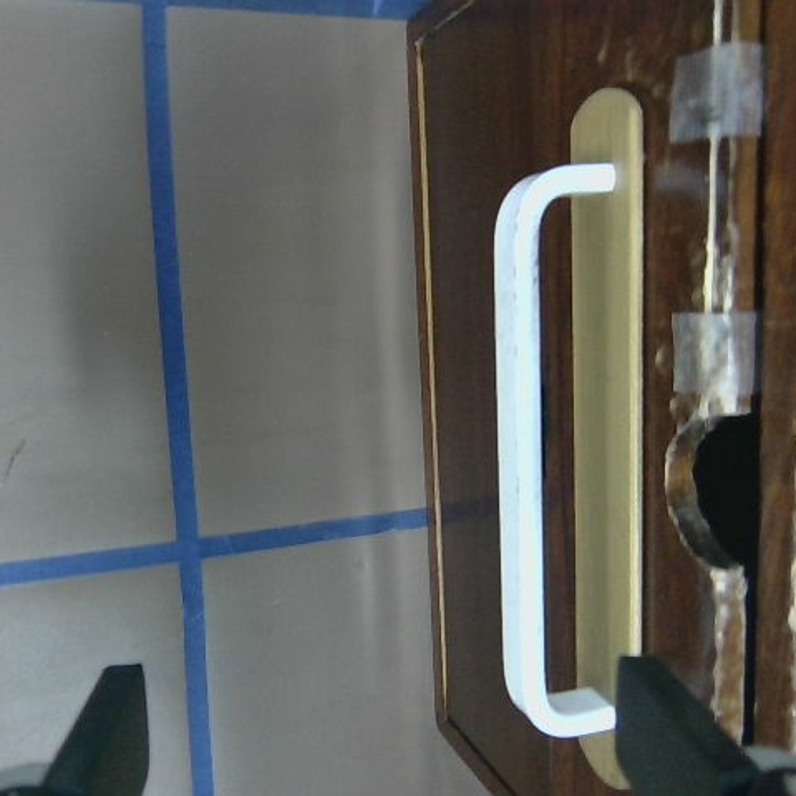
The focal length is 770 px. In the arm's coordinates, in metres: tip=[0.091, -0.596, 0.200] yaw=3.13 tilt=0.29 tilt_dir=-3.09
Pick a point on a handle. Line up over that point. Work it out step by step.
Handle: at (564, 713)
Where the gripper would land: (219, 488)
Offset right in the picture ≈ 0.079 m
Offset up in the picture ≈ -0.044 m
Picture right, in the arm's axes = (cos(yaw), sin(yaw)) = (cos(3.13), sin(3.13)) = (-1.000, 0.012)
Picture up, in the arm's axes = (-sin(yaw), cos(yaw)) = (-0.012, -1.000)
Move = offset right × picture right + offset up × picture up = 0.079 × (-1.000, 0.012) + (-0.044) × (-0.012, -1.000) = (-0.078, 0.045) m
Goal = tip + move = (0.091, -0.596) + (-0.078, 0.045) = (0.013, -0.551) m
Distance to move = √((-0.078)² + 0.045²) = 0.090 m
Lined up before the move (within 0.02 m)? 0.090 ≥ 0.02, so no
